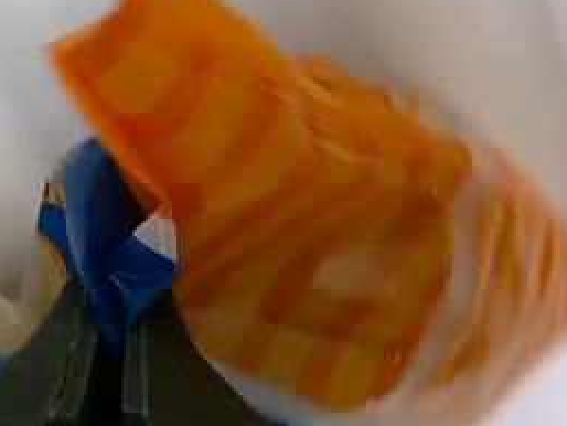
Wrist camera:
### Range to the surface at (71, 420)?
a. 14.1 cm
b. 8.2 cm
b

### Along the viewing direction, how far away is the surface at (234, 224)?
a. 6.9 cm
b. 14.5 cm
b

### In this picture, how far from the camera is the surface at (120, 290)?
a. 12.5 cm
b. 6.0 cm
a

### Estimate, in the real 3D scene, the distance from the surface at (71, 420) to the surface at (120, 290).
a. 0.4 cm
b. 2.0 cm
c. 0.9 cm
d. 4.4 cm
d

